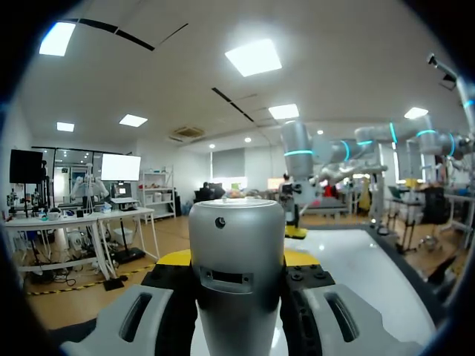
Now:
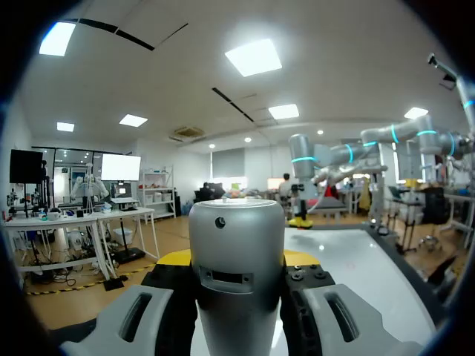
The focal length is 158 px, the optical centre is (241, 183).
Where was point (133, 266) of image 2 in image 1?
[134, 266]
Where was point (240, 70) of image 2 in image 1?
[240, 70]
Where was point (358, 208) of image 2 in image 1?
[358, 208]
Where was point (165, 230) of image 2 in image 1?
[165, 230]
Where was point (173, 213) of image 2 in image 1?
[173, 213]
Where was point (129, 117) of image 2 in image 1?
[129, 117]
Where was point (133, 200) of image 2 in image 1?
[133, 200]
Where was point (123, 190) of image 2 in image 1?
[123, 191]
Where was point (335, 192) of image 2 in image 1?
[335, 192]
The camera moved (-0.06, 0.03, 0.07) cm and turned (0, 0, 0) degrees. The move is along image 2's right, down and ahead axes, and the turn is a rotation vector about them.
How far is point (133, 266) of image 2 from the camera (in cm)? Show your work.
Match in image 1: (134, 266)
Lens distortion: too large to triangulate
Depth by eye ≈ 149.0 cm
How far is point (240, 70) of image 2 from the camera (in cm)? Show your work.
Match in image 1: (240, 70)
Lens distortion: too large to triangulate
Depth by eye ≈ 175.8 cm
